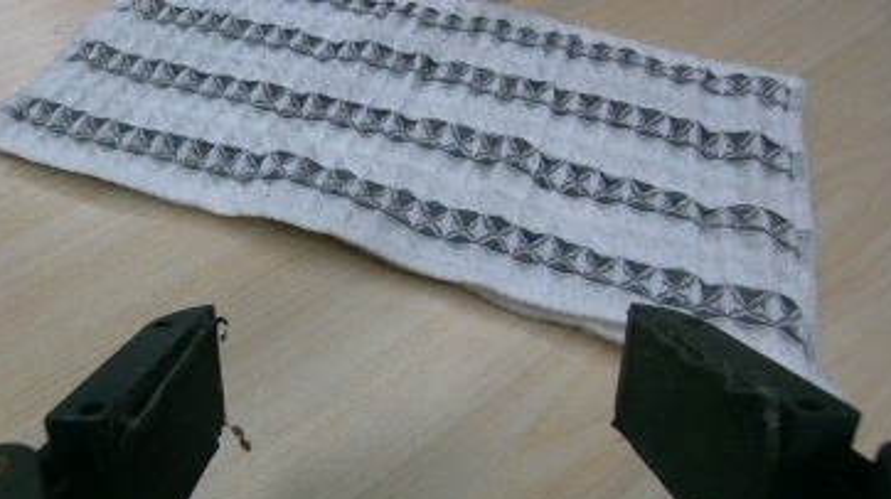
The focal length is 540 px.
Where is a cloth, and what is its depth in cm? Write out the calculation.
Pixel: (557, 163)
Edges: (60, 54), (811, 234)
Size in the image = sqrt((811 - 60)^2 + (234 - 54)^2) = 772 px
True size: about 28.4 cm
Distance from the camera = focal length * true size / size in the image = 540 * 28.4 / 772 = 19.9 cm
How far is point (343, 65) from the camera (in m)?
0.213
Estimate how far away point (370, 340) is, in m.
0.149
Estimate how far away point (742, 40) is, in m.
0.221
